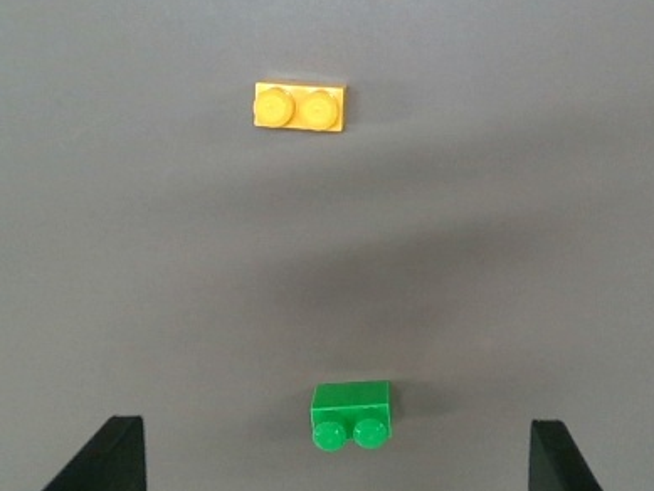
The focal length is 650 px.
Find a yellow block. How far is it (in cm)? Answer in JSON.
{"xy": [284, 105], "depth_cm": 45.6}
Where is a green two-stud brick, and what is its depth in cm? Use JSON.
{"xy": [348, 411], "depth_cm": 51.6}
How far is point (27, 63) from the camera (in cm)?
48.8
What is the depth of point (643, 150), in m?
0.505
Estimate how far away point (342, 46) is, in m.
0.486
